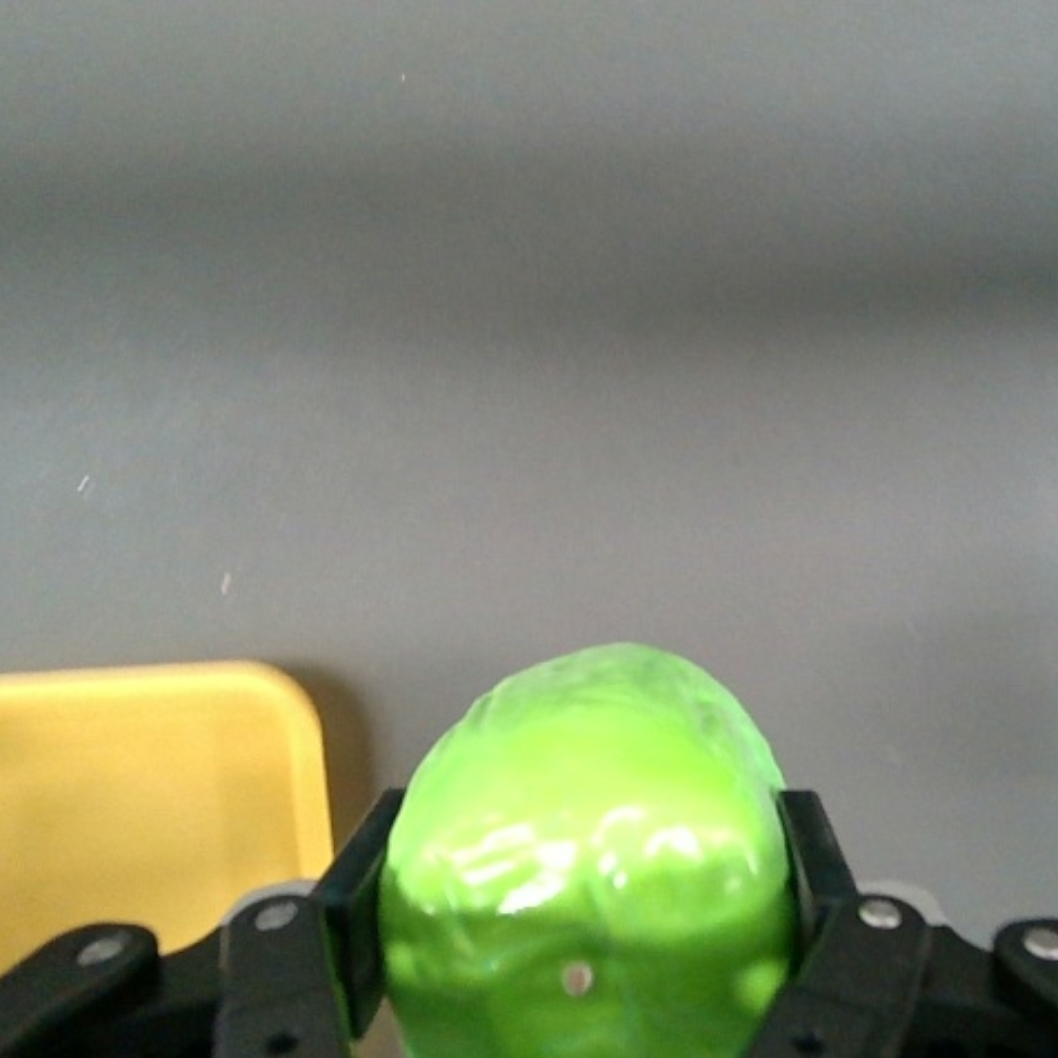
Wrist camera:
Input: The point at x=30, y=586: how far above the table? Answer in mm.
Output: 0 millimeters.
